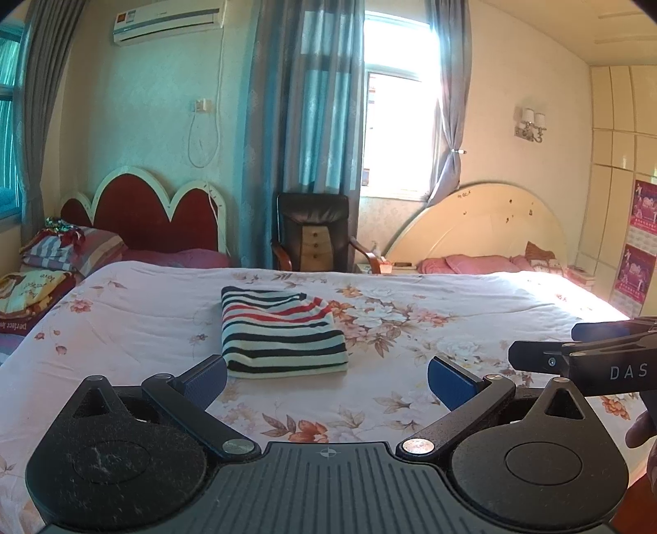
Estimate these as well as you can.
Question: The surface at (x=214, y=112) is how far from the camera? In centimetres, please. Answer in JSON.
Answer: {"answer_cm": 179}

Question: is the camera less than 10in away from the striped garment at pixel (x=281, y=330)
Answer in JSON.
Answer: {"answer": false}

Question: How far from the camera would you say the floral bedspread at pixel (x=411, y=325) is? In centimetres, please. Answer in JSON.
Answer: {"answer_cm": 73}

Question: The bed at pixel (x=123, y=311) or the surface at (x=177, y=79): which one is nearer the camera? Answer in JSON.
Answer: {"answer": "bed at pixel (x=123, y=311)"}

